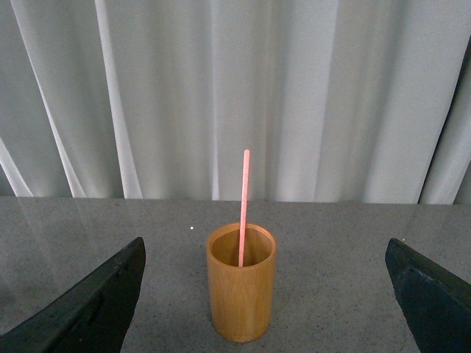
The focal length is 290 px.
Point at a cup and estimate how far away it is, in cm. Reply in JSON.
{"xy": [241, 290], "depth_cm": 31.8}
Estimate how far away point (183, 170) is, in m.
0.67
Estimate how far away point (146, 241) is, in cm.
54.0
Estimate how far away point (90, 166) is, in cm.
63.1
